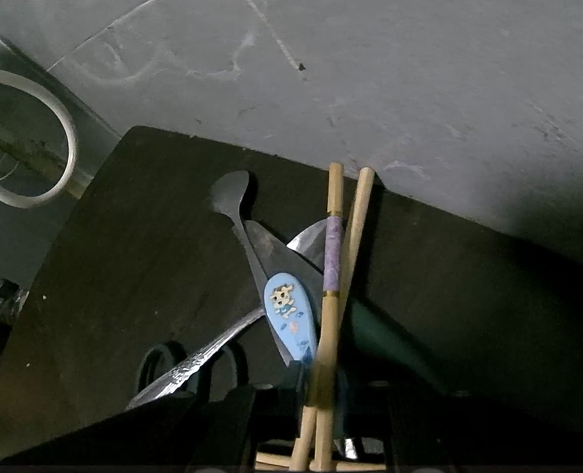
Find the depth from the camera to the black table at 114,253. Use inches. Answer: It's about 12.8 in away.
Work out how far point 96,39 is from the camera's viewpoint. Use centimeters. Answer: Close to 24.0 cm.
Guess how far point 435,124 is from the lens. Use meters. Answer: 0.130 m from the camera.
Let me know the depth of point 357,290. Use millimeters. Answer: Roughly 184 mm.
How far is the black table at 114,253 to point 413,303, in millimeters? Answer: They're about 275 mm apart.
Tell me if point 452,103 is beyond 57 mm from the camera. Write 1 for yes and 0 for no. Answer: 1
